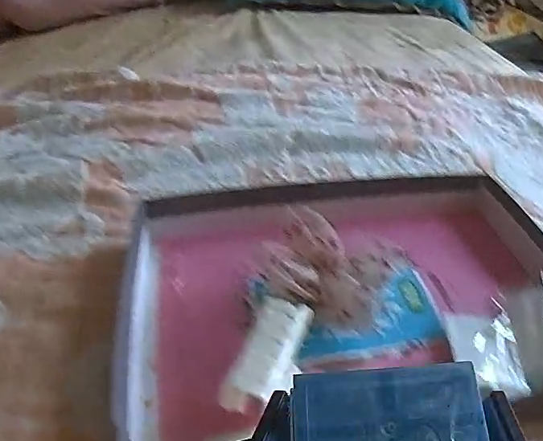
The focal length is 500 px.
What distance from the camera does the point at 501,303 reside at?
324 millimetres

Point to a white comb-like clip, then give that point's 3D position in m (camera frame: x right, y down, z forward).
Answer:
(270, 350), at (-0.002, 0.068, 0.257)

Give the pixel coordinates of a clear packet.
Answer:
(516, 338)

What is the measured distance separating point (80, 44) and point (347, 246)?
0.875 meters

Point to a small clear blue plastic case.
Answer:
(391, 438)

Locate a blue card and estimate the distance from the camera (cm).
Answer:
(403, 322), 31.6 cm

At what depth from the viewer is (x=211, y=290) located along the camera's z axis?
1.154ft

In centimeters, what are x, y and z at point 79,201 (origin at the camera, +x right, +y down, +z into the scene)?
(-18.5, -2.2, 44.9)

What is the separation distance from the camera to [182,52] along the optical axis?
0.851 meters

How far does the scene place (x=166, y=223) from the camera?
39.6 cm

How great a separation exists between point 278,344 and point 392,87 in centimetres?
53.9

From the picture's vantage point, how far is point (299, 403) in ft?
0.324

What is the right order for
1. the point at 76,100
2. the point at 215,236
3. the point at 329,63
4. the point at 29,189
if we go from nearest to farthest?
the point at 215,236, the point at 29,189, the point at 76,100, the point at 329,63

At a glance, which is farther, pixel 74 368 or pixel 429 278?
pixel 429 278

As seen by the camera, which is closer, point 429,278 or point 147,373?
point 147,373

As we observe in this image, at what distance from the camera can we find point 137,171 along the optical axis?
485 mm

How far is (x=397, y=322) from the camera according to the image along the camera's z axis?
0.316 m

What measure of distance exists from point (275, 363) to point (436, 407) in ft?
0.541

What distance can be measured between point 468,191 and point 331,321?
208 mm

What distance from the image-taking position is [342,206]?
41.2 cm

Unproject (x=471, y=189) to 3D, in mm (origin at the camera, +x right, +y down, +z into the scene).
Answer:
(178, -31, 422)
